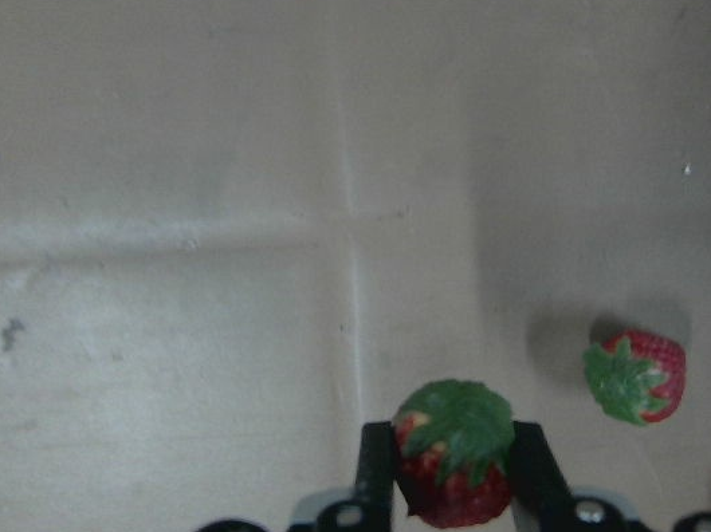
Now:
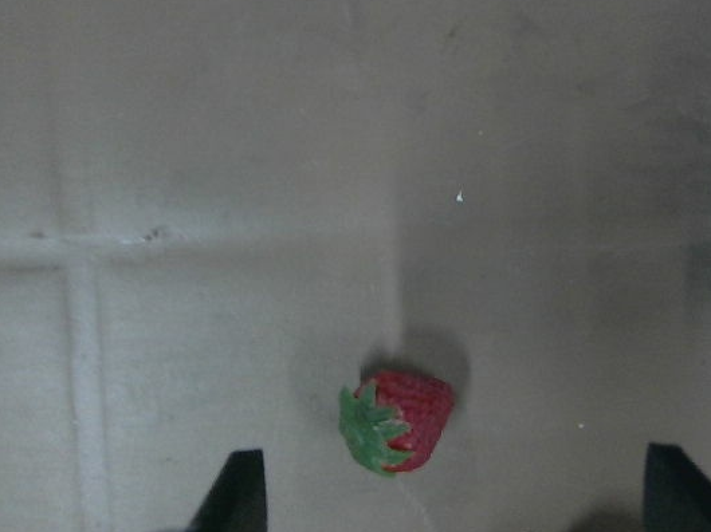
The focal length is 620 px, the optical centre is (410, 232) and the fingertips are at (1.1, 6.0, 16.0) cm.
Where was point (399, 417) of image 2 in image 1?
[657, 367]
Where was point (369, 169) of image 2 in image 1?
[604, 144]
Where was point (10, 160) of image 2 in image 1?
[276, 143]
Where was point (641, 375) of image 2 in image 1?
out of view
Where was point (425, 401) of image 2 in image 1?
[674, 355]
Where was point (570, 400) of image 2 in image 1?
out of view
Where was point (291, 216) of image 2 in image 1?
[531, 191]
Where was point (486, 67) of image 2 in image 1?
out of view
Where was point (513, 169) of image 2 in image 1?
out of view
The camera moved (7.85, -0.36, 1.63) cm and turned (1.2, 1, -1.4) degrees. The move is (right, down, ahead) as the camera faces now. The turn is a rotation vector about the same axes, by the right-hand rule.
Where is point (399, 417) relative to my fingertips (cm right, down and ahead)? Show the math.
Same point in image 1: (657, 367)
Lens distortion: small
With the camera's turn undone = (657, 367) rotated by (-1.2, -1, 1.4) degrees = (642, 386)
Disparity in x = 642 − 399 = 243 px
Pixels from centre = 642 − 410 = 232 px
Depth = (focal length × move right − pixels from centre × move ahead) / disparity = (620 × 7.85 − 232 × 1.63) / 243 = (4867 − 378.16) / 243 = 4488.84 / 243 = 18.5 cm
Right of the camera = (x − centre x) × depth / focal length = (399 − 410) × 18.5 / 620 = -0.3 cm
Down from the camera = (y − centre y) × depth / focal length = (417 − 232) × 18.5 / 620 = 5.5 cm
Offset = (right, down, depth) − fingertips = (-0.3, 5.5, 18.5) − (1.1, 6.0, 16.0) = (-1.4, -0.5, 2.5) cm
Between the fingers? no
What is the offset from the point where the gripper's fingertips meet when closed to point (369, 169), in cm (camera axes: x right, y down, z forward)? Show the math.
Same point in image 1: (604, 144)
Lens distortion: small
With the camera's turn undone = (604, 144) rotated by (-1.2, -1, 1.4) degrees = (594, 162)
Disparity in x = 594 − 369 = 225 px
Pixels from centre = 594 − 410 = 184 px
Depth = (focal length × move right − pixels from centre × move ahead) / disparity = (620 × 7.85 − 184 × 1.63) / 225 = (4867 − 299.92) / 225 = 4567.08 / 225 = 20.3 cm
Right of the camera = (x − centre x) × depth / focal length = (369 − 410) × 20.3 / 620 = -1.3 cm
Down from the camera = (y − centre y) × depth / focal length = (169 − 232) × 20.3 / 620 = -2.1 cm
Offset = (right, down, depth) − fingertips = (-1.3, -2.1, 20.3) − (1.1, 6.0, 16.0) = (-2.4, -8.1, 4.3) cm
Between the fingers? no
